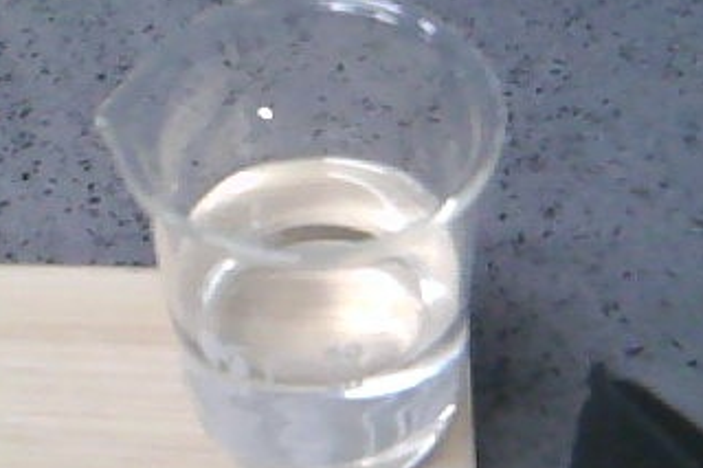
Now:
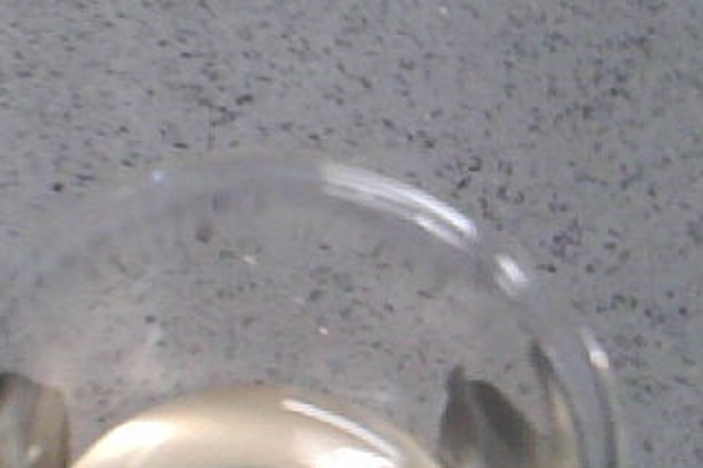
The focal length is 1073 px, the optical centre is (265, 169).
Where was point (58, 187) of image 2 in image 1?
[101, 77]
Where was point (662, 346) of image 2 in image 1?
[599, 139]
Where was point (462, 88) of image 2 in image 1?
out of view
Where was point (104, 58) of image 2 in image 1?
out of view
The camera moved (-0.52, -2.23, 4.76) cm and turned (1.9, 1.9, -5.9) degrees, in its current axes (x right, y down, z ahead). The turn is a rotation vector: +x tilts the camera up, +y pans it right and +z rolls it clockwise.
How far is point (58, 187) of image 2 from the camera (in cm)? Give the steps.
Match in image 1: (101, 77)
Lens distortion: small
With the camera's turn undone = (101, 77) rotated by (-1.9, -1.9, 5.9) degrees = (73, 94)
Disparity in y = 94 - 187 = -93 px
Pixels from centre = 94 - 169 = -75 px
Depth = (focal length * move down - pixels from centre * move ahead) / disparity = (1073 * (-2.23) - (-75) * 4.76) / (-93) = (-2392.79 - (-357)) / (-93) = -2035.79 / (-93) = 21.9 cm
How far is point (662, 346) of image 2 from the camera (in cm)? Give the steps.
Match in image 1: (599, 139)
Lens distortion: small
With the camera's turn undone = (599, 139) rotated by (-1.9, -1.9, 5.9) degrees = (560, 207)
Disparity in y = 207 - 346 = -139 px
Pixels from centre = 207 - 169 = 38 px
Depth = (focal length * move down - pixels from centre * move ahead) / disparity = (1073 * (-2.23) - 38 * 4.76) / (-139) = (-2392.79 - 180.88) / (-139) = -2573.67 / (-139) = 18.5 cm
